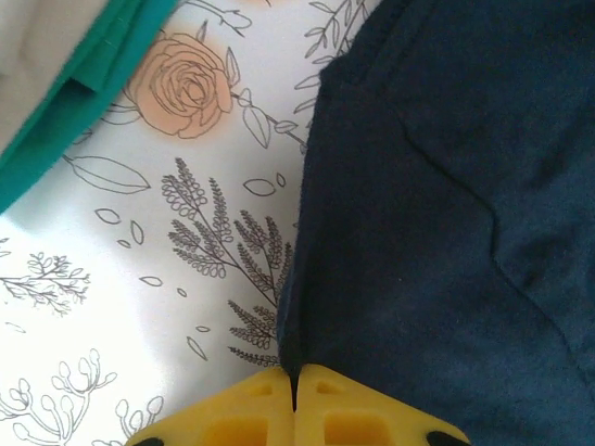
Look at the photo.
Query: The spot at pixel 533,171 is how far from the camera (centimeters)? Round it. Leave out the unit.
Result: 12
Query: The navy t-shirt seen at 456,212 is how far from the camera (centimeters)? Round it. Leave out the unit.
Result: 12
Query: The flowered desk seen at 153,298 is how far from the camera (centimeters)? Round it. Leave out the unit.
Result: 12
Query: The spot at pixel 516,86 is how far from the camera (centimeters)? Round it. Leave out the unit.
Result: 12
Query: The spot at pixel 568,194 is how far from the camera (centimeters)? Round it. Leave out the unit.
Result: 12
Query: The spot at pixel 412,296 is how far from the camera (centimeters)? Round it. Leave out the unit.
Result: 12
